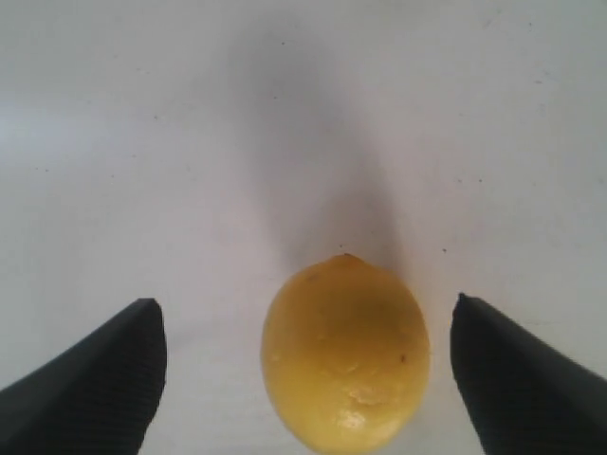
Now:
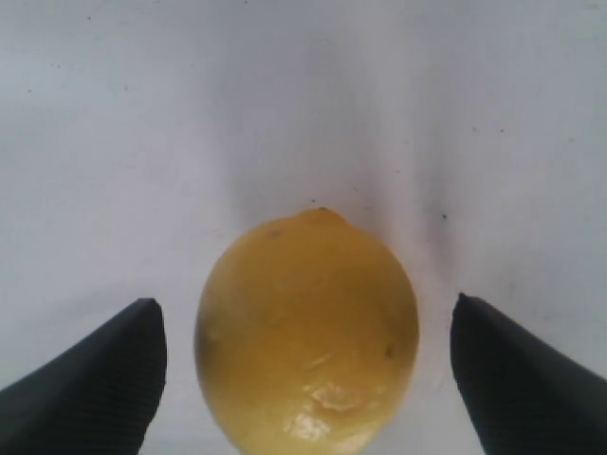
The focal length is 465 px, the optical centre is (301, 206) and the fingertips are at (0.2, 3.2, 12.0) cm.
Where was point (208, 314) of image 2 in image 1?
[269, 342]
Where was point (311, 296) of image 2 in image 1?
[339, 322]
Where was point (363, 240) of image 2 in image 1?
[376, 277]
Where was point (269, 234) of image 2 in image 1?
[308, 278]
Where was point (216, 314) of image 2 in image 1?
[275, 341]
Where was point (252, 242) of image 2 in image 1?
[295, 286]
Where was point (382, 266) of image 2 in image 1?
[395, 295]
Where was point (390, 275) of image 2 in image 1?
[401, 302]
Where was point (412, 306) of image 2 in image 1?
[420, 325]
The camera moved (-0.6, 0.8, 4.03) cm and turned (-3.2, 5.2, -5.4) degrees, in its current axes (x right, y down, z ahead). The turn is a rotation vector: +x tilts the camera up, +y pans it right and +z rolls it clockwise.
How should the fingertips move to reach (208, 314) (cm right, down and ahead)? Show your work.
Match in image 1: (269, 342)
Lens distortion: small
Corrected for the turn = (269, 342) rotated by (3.2, -5.2, 5.4) degrees = (216, 310)
Parallax in x = 216 - 208 = 8 px, too small to triangulate
Depth ≈ 10.3 cm
Right of the camera = (x - centre x) × depth / focal length = (208 - 301) × 10.3 / 465 = -2.1 cm
Down from the camera = (y - centre y) × depth / focal length = (314 - 206) × 10.3 / 465 = 2.4 cm
From the fingertips = (right, down, depth) - fingertips = (-2.1, 2.4, 10.3) - (0.2, 3.2, 12.0) = (-2.3, -0.8, -1.7) cm
Between the fingers? maybe
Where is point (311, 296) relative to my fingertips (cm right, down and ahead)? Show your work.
Match in image 1: (339, 322)
Lens distortion: small
Corrected for the turn = (339, 322) rotated by (3.2, -5.2, 5.4) degrees = (287, 296)
Parallax in x = 287 - 311 = -24 px
Pixels from centre = 287 - 301 = -14 px
Depth = (focal length × move right - pixels from centre × move ahead) / parallax = (465 × (-0.6) - (-14) × 4.03) / (-24) = (-279 - (-56.42)) / (-24) = -222.58 / (-24) = 9.3 cm
Right of the camera = (x - centre x) × depth / focal length = (311 - 301) × 9.3 / 465 = 0.2 cm
Down from the camera = (y - centre y) × depth / focal length = (296 - 206) × 9.3 / 465 = 1.8 cm
From the fingertips = (right, down, depth) - fingertips = (0.2, 1.8, 9.3) - (0.2, 3.2, 12.0) = (0.0, -1.4, -2.7) cm
Between the fingers? no
